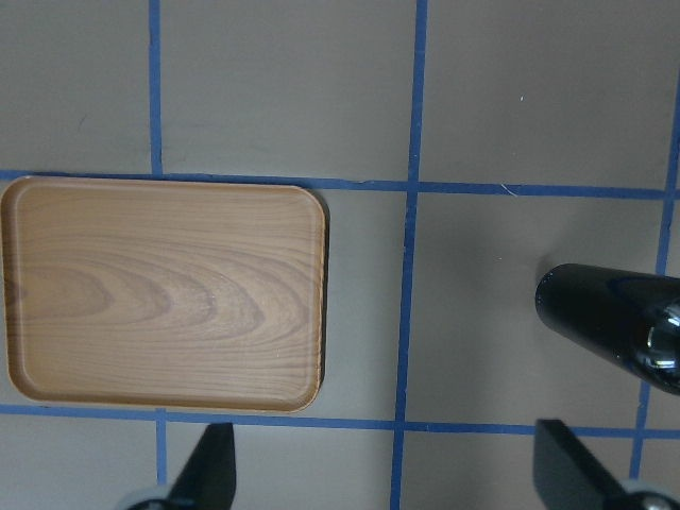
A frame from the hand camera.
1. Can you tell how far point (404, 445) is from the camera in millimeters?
508mm
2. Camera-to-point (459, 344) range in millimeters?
493mm
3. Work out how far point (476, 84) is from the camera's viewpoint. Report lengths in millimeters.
460mm
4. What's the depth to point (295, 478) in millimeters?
515mm
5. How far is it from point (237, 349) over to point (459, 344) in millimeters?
222mm
